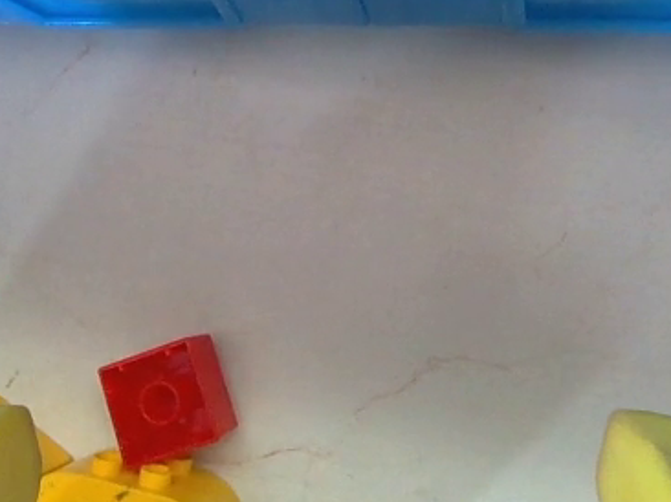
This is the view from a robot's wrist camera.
If this photo were rotated a quarter turn clockwise, which part would the red brick near (167, 398) end up in, bottom or top? top
With sorted(objs, key=lambda o: -o.x), would the red brick near (167, 398) appear before or after a detection at the image's centre column? after
